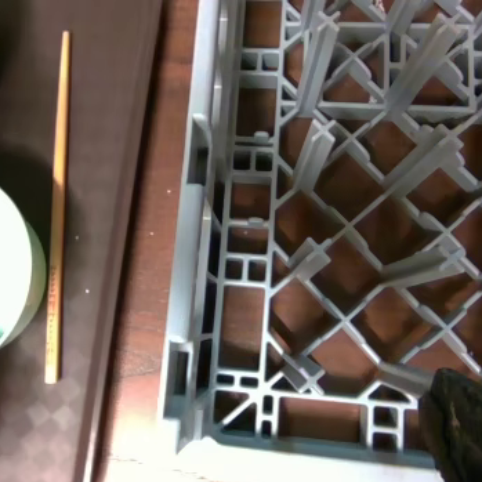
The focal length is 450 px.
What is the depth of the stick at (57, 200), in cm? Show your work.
Actual size ≈ 24.1 cm
Edge pixels: (52, 383), (63, 31)
Apparent size = sqrt((63 - 52)^2 + (383 - 31)^2) = 352 px
Depth = focal length * actual size / apparent size = 450 * 24.1 / 352 = 30.8 cm
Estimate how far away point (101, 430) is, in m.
0.269
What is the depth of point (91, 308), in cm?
28.2
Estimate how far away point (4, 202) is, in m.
0.257
